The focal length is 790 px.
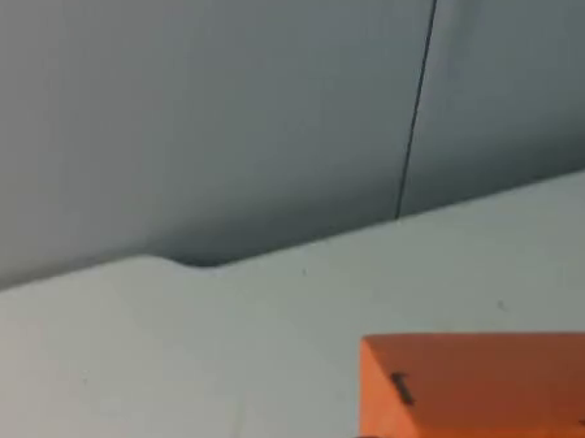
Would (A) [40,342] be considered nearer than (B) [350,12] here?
No

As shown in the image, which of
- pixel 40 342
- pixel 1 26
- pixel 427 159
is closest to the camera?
pixel 1 26

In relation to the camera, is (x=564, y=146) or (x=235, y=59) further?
(x=564, y=146)

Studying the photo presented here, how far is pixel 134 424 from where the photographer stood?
0.527m

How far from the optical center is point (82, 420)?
530 millimetres

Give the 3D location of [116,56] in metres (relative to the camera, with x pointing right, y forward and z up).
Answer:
(-0.102, 0.469, 0.094)

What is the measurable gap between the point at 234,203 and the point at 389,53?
16.4 cm

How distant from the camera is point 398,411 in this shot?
0.381 feet

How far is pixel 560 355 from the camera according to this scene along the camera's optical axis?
0.141 m

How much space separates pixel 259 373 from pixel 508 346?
413 mm

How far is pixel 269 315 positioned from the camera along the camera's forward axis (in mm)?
578

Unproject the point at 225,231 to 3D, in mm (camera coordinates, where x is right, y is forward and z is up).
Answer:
(-54, 639, -10)

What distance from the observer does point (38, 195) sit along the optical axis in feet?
1.775

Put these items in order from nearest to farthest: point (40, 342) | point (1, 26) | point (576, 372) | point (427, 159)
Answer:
1. point (576, 372)
2. point (1, 26)
3. point (40, 342)
4. point (427, 159)

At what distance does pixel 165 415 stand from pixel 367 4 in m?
0.295

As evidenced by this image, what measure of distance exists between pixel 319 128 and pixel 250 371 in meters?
0.179

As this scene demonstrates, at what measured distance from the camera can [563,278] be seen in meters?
0.592

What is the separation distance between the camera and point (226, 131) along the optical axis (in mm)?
547

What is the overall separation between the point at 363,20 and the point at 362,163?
0.140m

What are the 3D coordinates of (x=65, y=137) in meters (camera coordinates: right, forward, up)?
(-0.143, 0.507, 0.052)

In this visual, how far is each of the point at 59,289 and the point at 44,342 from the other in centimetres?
4.7

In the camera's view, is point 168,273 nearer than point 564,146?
Yes

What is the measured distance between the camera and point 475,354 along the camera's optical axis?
0.142 meters
